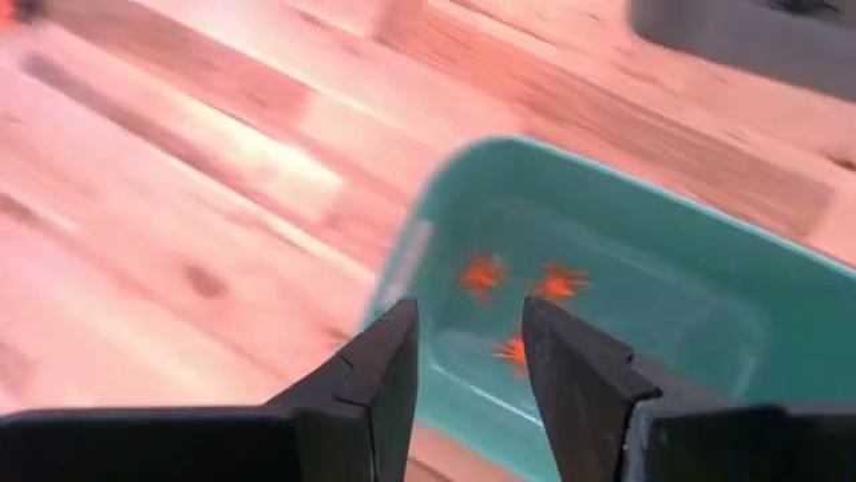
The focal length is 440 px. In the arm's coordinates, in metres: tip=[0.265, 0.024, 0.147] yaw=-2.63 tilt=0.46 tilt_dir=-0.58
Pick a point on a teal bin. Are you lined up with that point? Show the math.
Teal bin: pixel (724, 255)
Where the gripper would land: (512, 283)
Error right in the image: about 0.103 m
Error up in the image: about 0.017 m
Image right, in the arm's axes = (cos(yaw), sin(yaw)) = (cos(-2.63), sin(-2.63)) = (-0.872, -0.490)
Image up, in the arm's axes = (-sin(yaw), cos(yaw)) = (0.490, -0.872)
Move = error right * image right + error up * image up = 0.103 * (-0.872, -0.490) + 0.017 * (0.490, -0.872) = (-0.081, -0.065) m
Goal = tip + move = (0.265, 0.024) + (-0.081, -0.065) = (0.184, -0.041) m
Distance to move = sqrt((-0.081)^2 + (-0.065)^2) = 0.104 m
Lined up (within 0.02 m)? 0.104 >= 0.02, so no
